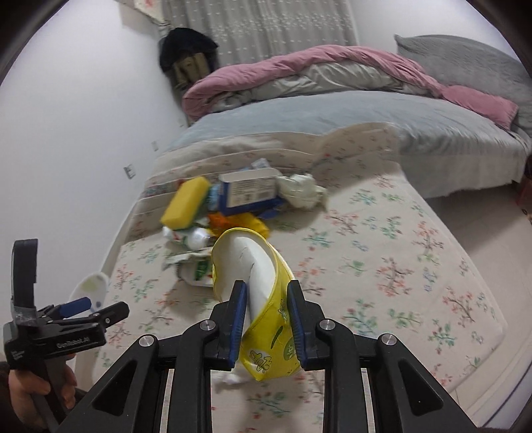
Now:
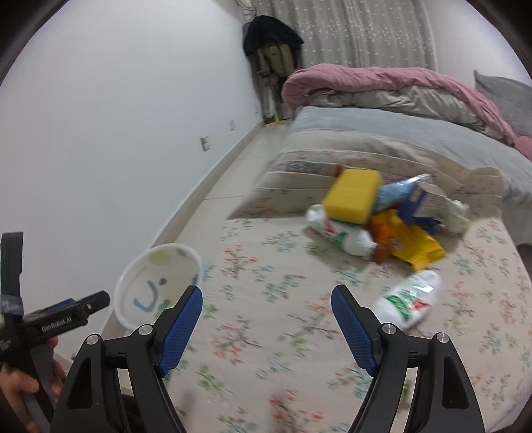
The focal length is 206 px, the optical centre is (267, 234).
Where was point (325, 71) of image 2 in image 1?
[220, 75]
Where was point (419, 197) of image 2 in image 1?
[223, 189]
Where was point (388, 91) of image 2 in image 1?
[287, 77]
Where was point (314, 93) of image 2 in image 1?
[212, 100]
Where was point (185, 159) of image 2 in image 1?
[112, 192]
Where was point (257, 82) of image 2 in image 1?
[177, 95]
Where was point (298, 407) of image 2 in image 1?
hidden
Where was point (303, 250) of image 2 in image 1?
[161, 258]
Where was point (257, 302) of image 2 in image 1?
[130, 304]
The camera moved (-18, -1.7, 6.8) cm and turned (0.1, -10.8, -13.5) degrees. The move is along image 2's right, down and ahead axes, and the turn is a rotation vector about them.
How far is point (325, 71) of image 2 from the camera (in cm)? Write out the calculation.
In image 1: (220, 75)
Lens distortion: too large to triangulate
Depth by eye ≈ 74.1 cm
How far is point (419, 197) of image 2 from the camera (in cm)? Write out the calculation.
In image 1: (223, 189)
Lens distortion: too large to triangulate
Depth by eye ≈ 19.8 cm
